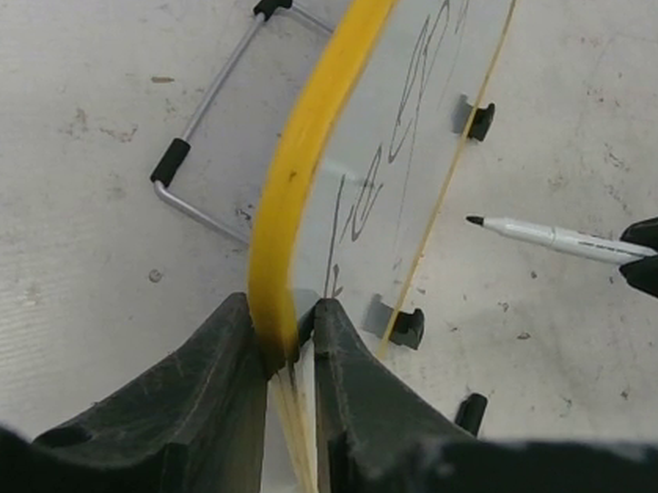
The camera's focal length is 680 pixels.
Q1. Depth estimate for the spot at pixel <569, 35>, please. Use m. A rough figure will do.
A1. 0.55

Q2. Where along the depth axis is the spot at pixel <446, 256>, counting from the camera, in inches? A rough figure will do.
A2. 17

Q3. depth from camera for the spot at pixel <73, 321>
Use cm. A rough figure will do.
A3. 32

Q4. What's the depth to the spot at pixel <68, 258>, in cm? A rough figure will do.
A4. 32

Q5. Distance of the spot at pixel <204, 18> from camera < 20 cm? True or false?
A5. False

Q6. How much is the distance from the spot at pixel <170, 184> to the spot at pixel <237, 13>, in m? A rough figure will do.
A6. 0.12

